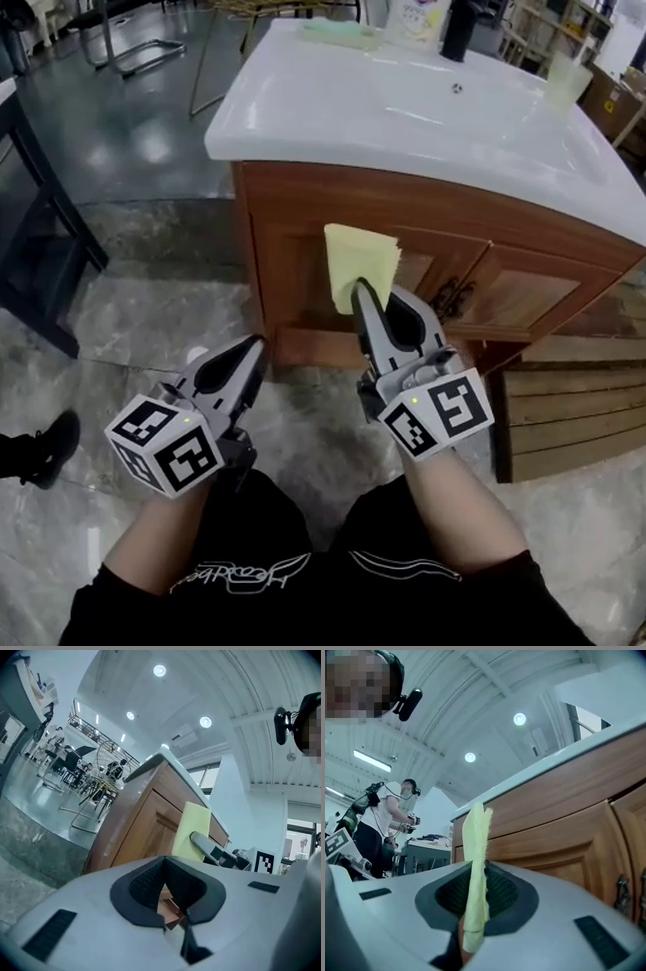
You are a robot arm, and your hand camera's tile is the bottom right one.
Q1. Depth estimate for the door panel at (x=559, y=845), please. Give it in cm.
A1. 9.0 cm

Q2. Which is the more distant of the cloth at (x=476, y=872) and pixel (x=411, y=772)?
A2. pixel (x=411, y=772)

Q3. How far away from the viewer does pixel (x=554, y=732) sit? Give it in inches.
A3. 125.0 in

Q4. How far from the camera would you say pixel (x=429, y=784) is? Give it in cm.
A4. 265.0 cm

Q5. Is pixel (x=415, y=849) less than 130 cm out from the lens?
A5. yes

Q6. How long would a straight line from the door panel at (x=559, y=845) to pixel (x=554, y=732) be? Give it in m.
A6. 5.521 m

